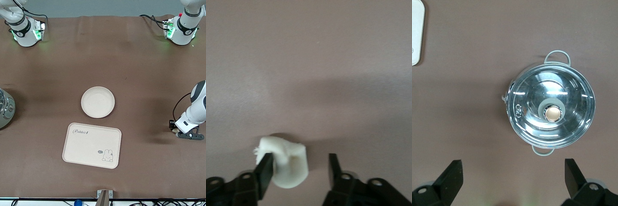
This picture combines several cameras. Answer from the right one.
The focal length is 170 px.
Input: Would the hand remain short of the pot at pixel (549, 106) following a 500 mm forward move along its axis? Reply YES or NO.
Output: NO
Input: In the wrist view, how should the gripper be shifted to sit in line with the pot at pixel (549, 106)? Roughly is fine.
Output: Right: 73 mm / up: 10 mm
